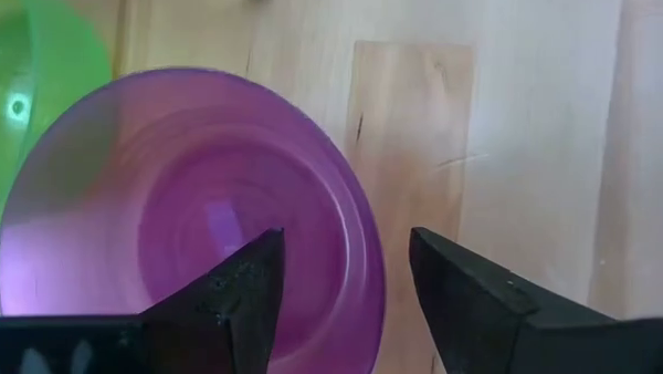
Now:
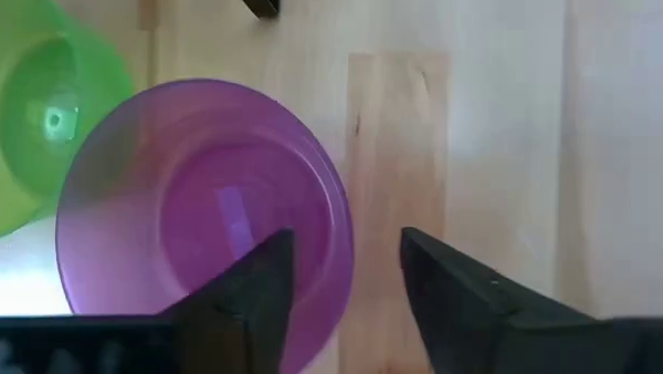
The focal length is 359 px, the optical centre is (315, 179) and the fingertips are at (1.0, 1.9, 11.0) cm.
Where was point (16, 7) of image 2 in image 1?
out of view
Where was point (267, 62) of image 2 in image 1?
[256, 46]
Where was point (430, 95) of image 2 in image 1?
[448, 93]
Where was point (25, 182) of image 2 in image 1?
out of view
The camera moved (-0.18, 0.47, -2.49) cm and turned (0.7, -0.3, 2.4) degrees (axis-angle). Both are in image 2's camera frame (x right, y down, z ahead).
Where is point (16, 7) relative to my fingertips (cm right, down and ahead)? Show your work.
Same point in image 1: out of view, so can't triangulate
Estimated depth ≈ 18.2 cm
Right of the camera ≈ -15.4 cm
Down from the camera ≈ -8.8 cm
Offset = (right, down, depth) - fingertips = (-15.4, -8.8, 18.2) - (1.0, 1.9, 11.0) = (-16.4, -10.7, 7.2) cm
Between the fingers? no
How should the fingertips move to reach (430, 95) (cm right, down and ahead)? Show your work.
Same point in image 1: (448, 93)
Lens distortion: small
Corrected for the turn = (448, 93) rotated by (-0.7, 0.3, -2.4) degrees = (446, 92)
Shift in x = 446 - 430 = 16 px
Pixels from centre = 446 - 315 = 131 px
Depth = (focal length * move right - pixels from centre * move ahead) / shift = (359 * (-0.18) - 131 * (-2.49)) / 16 = (-64.62 - (-326.19)) / 16 = 261.57 / 16 = 16.3 cm
Right of the camera = (x - centre x) * depth / focal length = (430 - 315) * 16.3 / 359 = 5.2 cm
Down from the camera = (y - centre y) * depth / focal length = (95 - 179) * 16.3 / 359 = -3.8 cm
Offset = (right, down, depth) - fingertips = (5.2, -3.8, 16.3) - (1.0, 1.9, 11.0) = (4.2, -5.7, 5.3) cm
Between the fingers? no
